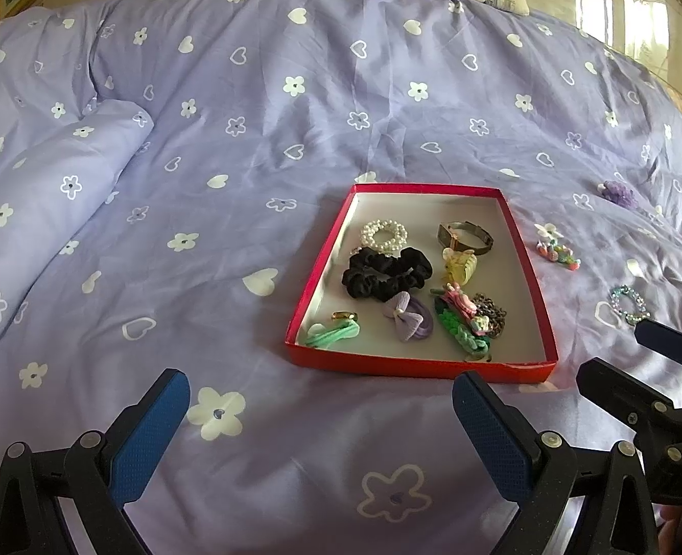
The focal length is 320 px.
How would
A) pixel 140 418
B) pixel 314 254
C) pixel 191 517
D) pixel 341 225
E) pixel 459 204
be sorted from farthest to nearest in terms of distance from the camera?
pixel 459 204 > pixel 341 225 > pixel 314 254 > pixel 191 517 > pixel 140 418

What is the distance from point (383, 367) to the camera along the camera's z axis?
0.714ft

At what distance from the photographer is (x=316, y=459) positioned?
16.3cm

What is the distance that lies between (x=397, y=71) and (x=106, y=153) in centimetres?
57.9

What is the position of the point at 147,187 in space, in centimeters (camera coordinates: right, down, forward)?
(-35.1, -16.8, 48.4)

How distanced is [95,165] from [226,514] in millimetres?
583

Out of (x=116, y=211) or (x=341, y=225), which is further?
(x=116, y=211)

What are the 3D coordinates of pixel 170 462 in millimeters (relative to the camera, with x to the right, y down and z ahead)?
(-113, 126, 164)

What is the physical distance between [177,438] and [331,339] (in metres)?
0.141

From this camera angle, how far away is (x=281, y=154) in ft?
1.696

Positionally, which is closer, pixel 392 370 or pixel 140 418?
pixel 140 418

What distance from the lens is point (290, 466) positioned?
160mm

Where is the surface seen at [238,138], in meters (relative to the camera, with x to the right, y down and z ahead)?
(-0.192, -0.266, 0.538)

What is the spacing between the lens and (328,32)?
46.3cm

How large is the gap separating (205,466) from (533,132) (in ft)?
2.462

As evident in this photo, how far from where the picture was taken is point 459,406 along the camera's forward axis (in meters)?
0.102

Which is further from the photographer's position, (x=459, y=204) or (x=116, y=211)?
(x=116, y=211)

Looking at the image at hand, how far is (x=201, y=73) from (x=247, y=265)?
0.476m

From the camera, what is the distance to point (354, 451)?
0.543 ft

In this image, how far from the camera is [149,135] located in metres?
0.560

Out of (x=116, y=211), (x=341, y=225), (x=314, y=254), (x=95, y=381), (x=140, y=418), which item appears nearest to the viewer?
(x=140, y=418)

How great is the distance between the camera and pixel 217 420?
0.193 m

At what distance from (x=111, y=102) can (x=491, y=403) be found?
2.783 feet
